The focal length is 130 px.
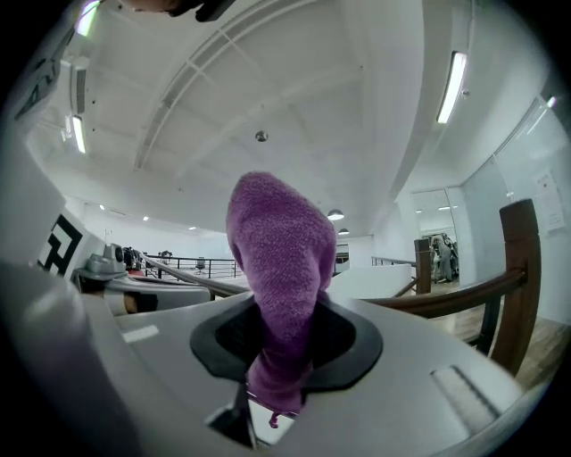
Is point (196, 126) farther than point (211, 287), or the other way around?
point (196, 126)

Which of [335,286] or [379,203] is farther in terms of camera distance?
[379,203]

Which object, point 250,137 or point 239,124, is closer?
point 239,124

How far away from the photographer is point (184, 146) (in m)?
2.44

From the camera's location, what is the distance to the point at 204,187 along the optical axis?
432.3 centimetres

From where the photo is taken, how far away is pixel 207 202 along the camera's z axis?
4.75 metres

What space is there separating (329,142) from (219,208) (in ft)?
15.44

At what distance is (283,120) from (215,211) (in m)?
4.32

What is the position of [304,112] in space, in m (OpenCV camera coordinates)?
(0.309, -2.091, 2.095)

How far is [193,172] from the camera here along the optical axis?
3.48m

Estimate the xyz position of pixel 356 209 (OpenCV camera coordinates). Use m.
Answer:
(3.157, -0.693, 5.824)

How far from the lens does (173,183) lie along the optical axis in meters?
3.61

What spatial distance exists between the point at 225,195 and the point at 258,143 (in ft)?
9.75

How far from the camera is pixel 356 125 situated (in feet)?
7.41

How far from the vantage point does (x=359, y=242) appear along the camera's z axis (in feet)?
22.65

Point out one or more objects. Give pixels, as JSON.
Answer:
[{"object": "brown newel post", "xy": [520, 263]}, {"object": "rail", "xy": [449, 297]}]

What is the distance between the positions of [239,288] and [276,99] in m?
2.66

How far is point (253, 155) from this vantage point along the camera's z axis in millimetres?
3193
